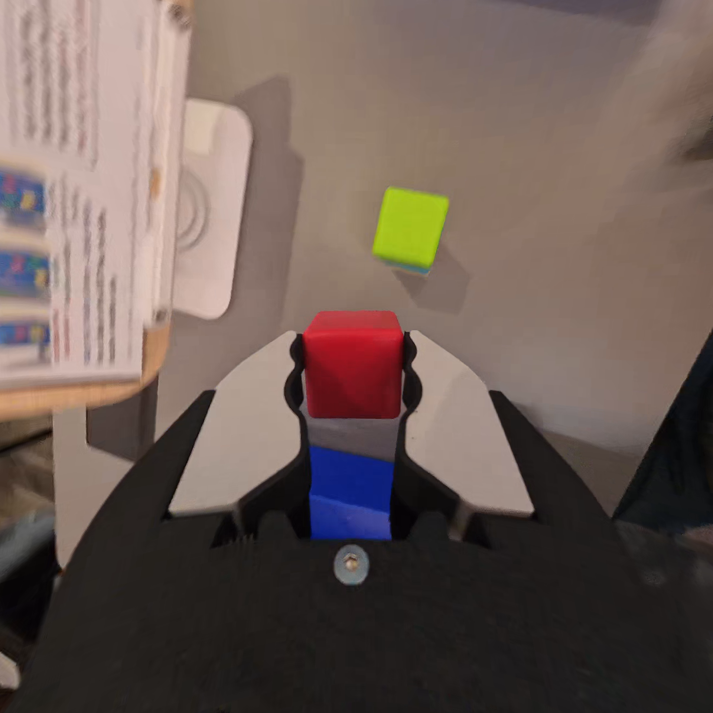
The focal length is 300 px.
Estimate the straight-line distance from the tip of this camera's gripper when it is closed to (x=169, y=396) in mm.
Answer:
377

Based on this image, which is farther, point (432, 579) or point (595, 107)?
point (595, 107)

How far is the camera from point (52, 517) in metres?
0.912

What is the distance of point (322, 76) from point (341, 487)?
0.407 metres

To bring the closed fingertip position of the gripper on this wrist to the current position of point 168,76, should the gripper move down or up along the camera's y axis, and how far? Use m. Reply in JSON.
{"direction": "up", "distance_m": 0.172}

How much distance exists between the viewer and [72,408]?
0.452 meters

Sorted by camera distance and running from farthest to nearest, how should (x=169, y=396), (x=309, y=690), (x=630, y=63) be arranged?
(x=169, y=396) > (x=630, y=63) > (x=309, y=690)

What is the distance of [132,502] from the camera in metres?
0.062

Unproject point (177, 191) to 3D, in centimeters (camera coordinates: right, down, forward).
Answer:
(-13.0, -12.0, 21.7)

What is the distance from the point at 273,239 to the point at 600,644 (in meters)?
0.368

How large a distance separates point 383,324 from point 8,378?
9.84 inches

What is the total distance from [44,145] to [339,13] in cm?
28.3

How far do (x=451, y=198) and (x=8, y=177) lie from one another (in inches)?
12.70

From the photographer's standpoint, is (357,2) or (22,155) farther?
(357,2)

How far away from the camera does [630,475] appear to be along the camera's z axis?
1.036 feet

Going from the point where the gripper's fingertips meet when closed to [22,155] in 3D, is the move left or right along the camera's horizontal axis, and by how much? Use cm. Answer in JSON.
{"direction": "left", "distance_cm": 19.0}

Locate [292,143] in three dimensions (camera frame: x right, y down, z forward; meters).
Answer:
(-0.068, -0.225, 0.315)

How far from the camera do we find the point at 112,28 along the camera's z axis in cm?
18.1

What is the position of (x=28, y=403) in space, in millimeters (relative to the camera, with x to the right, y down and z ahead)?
(-228, 33, 207)

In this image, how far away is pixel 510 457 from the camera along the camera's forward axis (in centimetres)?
7.1

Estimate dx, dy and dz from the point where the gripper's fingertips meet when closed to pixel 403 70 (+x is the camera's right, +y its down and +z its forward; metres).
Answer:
(0.046, -0.261, 0.140)

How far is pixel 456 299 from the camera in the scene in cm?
31.4

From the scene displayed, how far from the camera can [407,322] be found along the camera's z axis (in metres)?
0.329

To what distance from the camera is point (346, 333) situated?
0.393 ft

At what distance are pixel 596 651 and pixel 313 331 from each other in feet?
0.353

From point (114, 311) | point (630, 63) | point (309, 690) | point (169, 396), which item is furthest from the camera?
point (169, 396)

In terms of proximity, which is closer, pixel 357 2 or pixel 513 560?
pixel 513 560
